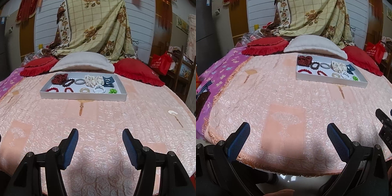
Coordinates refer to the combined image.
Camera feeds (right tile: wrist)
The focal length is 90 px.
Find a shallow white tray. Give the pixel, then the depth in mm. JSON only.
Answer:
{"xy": [329, 81], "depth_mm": 341}

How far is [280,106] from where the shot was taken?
0.256 meters

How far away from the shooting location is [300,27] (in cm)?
85.0

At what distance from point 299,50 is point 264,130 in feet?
1.704

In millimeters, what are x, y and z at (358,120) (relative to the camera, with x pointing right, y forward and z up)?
(194, 226, -67)

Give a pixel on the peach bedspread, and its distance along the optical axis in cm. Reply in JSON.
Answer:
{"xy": [283, 93], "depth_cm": 29.5}

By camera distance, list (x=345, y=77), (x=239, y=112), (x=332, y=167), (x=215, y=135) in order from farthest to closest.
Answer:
(x=345, y=77) > (x=239, y=112) > (x=215, y=135) > (x=332, y=167)

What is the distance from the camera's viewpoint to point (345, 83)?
1.111 feet

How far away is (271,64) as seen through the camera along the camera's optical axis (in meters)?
0.439

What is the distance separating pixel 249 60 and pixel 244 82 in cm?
24.1

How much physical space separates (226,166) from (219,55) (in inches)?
76.78

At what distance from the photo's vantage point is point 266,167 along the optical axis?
14.7cm

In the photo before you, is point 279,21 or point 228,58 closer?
point 228,58

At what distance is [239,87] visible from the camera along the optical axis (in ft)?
1.024

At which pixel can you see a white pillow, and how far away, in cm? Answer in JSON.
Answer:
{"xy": [313, 45], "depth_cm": 51.6}

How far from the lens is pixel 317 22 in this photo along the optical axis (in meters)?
0.762

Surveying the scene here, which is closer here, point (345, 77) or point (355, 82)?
point (355, 82)

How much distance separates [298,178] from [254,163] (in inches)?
4.16

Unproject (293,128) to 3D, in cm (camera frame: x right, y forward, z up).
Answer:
(0.0, 21.1, -7.2)

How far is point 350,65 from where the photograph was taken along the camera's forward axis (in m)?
0.426

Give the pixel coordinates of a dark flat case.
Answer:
(199, 105)
